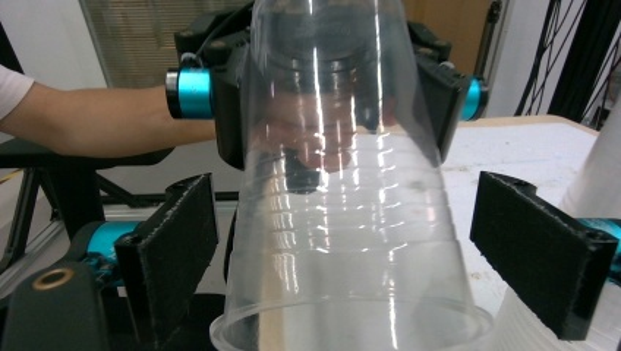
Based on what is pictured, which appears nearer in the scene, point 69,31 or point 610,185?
point 610,185

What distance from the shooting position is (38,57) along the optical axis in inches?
83.51

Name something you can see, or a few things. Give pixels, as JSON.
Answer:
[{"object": "clear plastic cup", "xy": [344, 220]}]

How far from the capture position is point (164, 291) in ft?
0.22

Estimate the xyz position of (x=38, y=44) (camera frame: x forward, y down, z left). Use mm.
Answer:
(2090, -873, 1789)

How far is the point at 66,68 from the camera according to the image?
2161 mm

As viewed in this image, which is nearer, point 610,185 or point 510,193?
point 510,193

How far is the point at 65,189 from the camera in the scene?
0.45 metres

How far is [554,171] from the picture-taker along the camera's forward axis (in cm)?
39.6

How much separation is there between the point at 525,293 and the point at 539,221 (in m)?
0.02

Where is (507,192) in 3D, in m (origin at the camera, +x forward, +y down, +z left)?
(0.082, 0.004, -0.051)

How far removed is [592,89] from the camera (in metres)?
1.22

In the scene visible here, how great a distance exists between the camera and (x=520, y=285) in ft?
0.25

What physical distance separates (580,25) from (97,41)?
8.591ft

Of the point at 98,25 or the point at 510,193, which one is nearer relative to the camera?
the point at 510,193

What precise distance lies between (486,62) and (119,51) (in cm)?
238.6

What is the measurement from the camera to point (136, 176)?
175.7 cm

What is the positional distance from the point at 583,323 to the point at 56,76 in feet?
9.41
